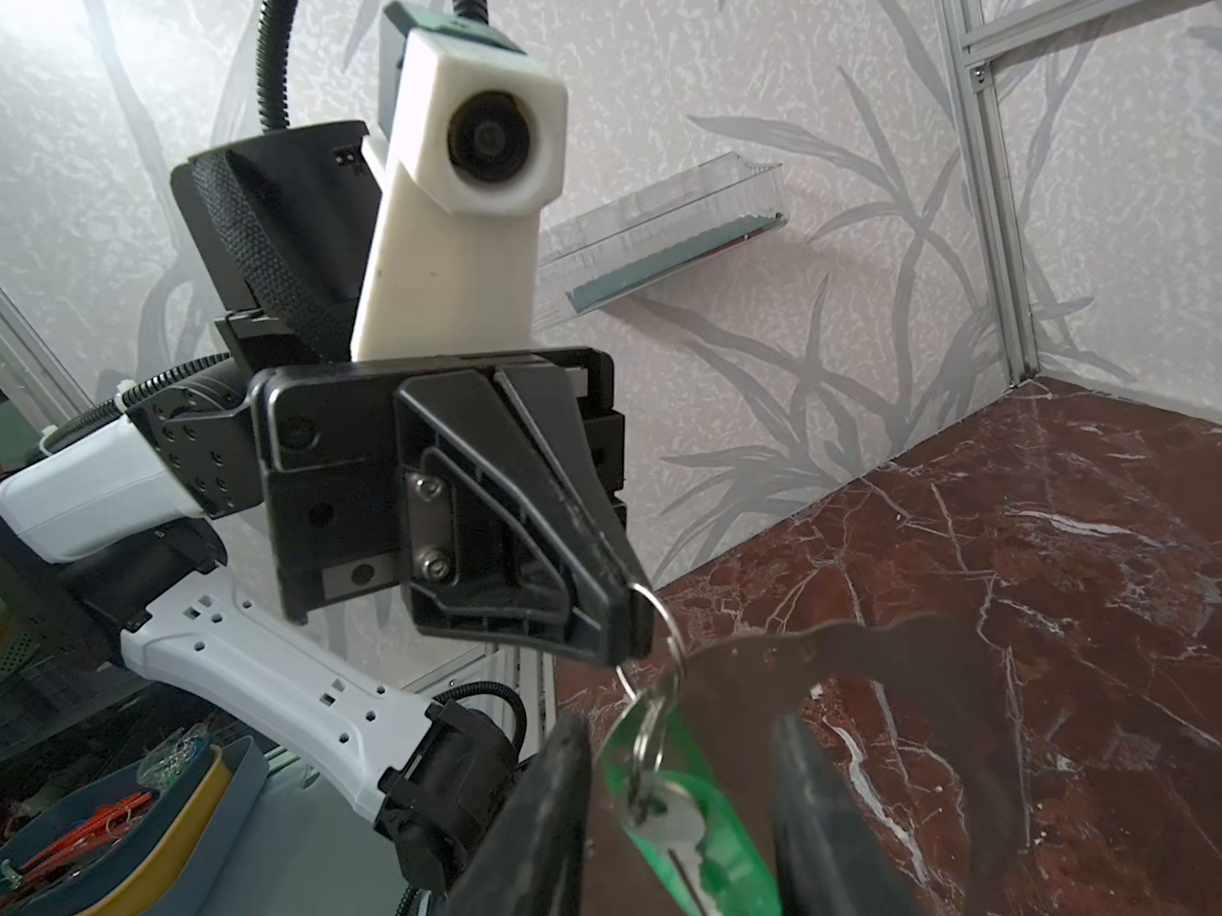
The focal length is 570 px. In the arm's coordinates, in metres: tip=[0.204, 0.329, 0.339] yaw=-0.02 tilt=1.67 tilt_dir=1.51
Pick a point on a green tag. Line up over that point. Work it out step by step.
Green tag: pixel (741, 865)
Where the gripper would land: (727, 864)
Gap right in the image ≈ 0.002 m
Gap up in the image ≈ 0.001 m
Image right, in the arm's axes = (cos(yaw), sin(yaw)) = (cos(-0.02), sin(-0.02)) = (1.000, -0.020)
Image up, in the arm's axes = (-sin(yaw), cos(yaw)) = (0.020, 1.000)
Move = gap right * image right + gap up * image up = 0.002 * (1.000, -0.020) + 0.001 * (0.020, 1.000) = (0.002, 0.001) m
Goal = tip + move = (0.204, 0.329) + (0.002, 0.001) = (0.206, 0.330) m
Distance to move = sqrt(0.002^2 + 0.001^2) = 0.002 m
Lined up already (within 0.02 m)? 0.002 < 0.02, so yes
